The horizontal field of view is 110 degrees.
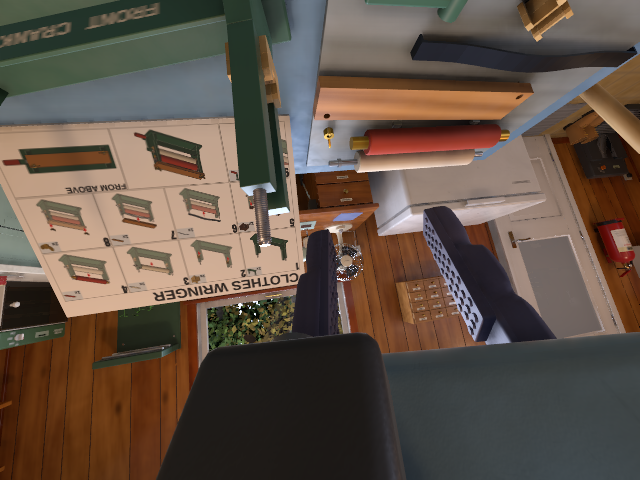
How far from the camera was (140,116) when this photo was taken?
0.329 metres

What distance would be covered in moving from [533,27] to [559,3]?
0.031 meters

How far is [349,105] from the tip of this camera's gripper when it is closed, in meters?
0.277

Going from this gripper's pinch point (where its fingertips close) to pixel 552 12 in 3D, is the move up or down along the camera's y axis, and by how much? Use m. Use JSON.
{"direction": "up", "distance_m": 0.241}

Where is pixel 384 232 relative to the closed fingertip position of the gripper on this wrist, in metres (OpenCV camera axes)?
(0.462, -0.054, 1.533)

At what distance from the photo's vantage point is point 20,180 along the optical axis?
1.074 feet

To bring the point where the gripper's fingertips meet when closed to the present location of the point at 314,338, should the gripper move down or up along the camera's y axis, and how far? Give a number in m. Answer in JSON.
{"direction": "down", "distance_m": 0.016}

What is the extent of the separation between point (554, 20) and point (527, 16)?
0.097ft

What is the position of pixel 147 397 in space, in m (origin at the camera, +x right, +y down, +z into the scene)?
(-1.141, 1.042, 1.503)

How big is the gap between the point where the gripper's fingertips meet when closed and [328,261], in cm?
2.4

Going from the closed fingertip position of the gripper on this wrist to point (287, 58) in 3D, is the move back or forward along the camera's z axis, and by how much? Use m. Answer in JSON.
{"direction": "forward", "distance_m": 0.159}

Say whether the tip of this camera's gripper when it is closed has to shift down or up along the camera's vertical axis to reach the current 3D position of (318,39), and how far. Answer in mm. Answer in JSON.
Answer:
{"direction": "up", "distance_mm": 230}

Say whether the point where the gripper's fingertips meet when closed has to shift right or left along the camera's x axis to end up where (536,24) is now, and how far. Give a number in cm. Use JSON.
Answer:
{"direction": "right", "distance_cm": 22.2}

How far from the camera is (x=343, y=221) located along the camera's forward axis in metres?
1.562

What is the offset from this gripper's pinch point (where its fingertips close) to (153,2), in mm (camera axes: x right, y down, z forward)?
(-130, -174, 48)

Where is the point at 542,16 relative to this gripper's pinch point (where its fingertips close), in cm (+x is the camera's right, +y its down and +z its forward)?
(22.3, -23.1, 11.6)

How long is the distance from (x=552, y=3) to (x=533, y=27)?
26mm

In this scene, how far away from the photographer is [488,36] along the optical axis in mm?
277

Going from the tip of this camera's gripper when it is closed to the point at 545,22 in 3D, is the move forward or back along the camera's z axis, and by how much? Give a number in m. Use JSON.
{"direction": "forward", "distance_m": 0.127}

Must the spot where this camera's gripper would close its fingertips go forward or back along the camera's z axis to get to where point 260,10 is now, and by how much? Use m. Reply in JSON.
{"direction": "forward", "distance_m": 0.075}
